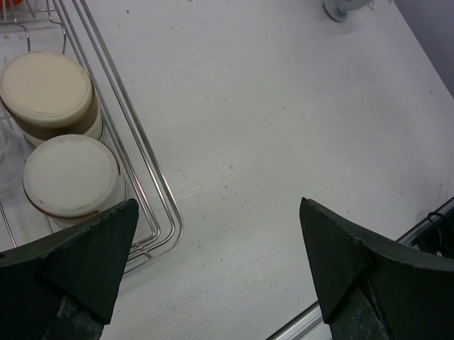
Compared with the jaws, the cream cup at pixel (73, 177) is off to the left.
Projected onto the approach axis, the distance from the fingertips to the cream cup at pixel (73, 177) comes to 57 millimeters.
